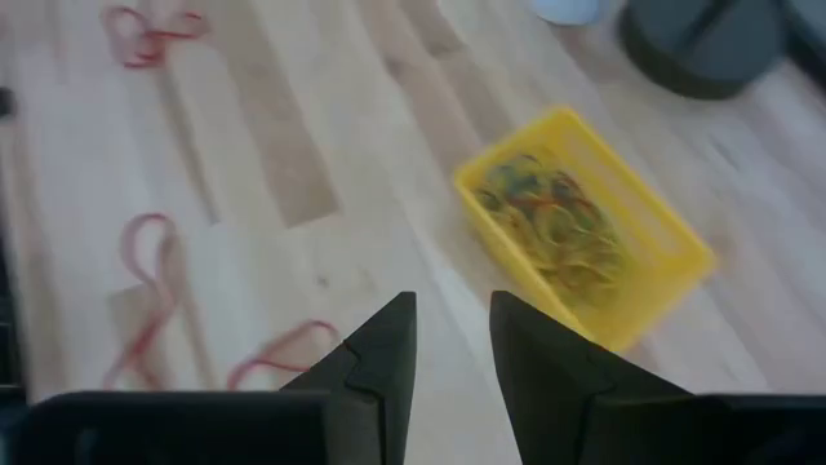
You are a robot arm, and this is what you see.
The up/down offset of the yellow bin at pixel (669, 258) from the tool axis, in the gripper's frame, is 66 millimeters down.
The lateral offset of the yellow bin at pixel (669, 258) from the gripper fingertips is 174 millimeters to the right.
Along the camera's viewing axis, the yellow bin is 303 millimeters out.
